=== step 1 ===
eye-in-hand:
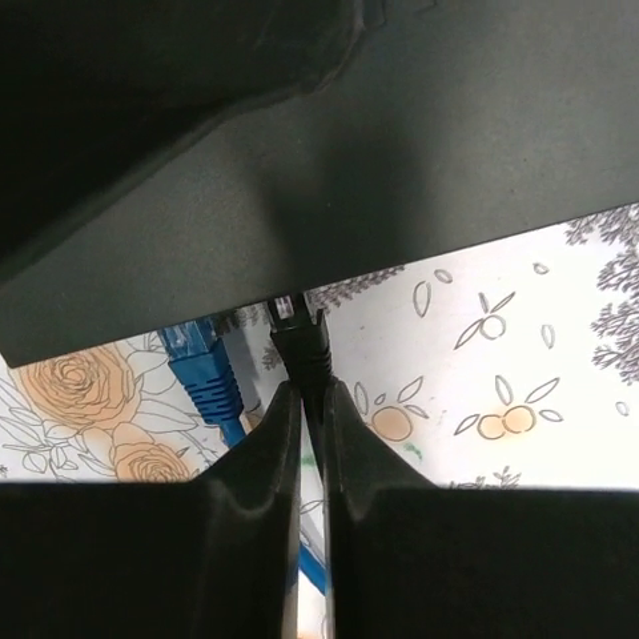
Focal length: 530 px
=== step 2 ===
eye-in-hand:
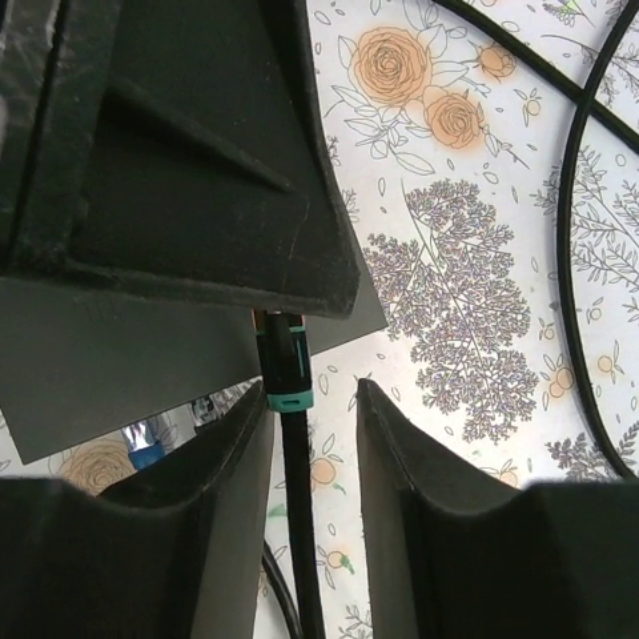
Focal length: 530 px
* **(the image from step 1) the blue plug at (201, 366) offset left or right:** left by 0.029 metres
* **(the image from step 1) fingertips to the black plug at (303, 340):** 0.020 metres
